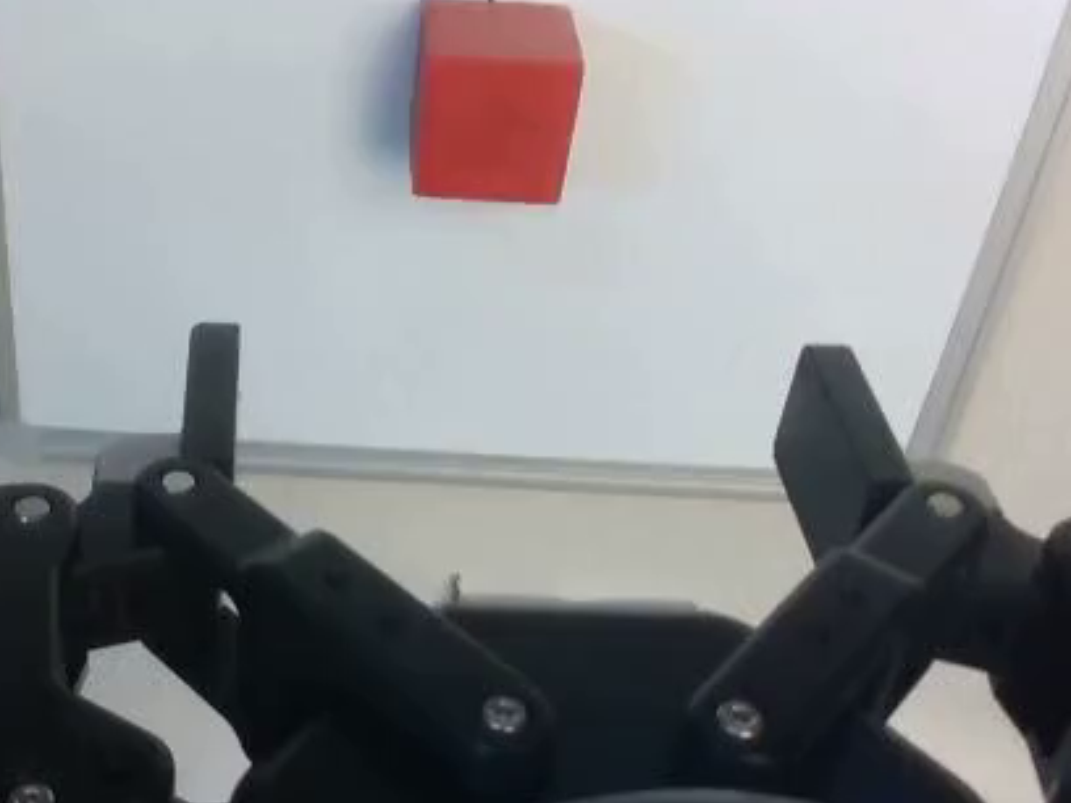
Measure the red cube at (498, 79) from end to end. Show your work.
Real span ≈ 6.4 cm
Opposite edges: (491, 200), (503, 4)
Apparent span = √((503 − 491)² + (200 − 4)²) = 196 px
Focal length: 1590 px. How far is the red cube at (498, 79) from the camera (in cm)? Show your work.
Distance = focal length × real span / apparent span = 1590 × 6.4 / 196 = 51.9 cm
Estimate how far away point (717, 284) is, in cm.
60.8
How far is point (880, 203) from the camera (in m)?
0.586
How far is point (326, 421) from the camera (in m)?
0.654
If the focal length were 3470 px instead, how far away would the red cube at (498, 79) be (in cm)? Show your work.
Distance = focal length × real span / apparent span = 3470 × 6.4 / 196 = 113.3 cm
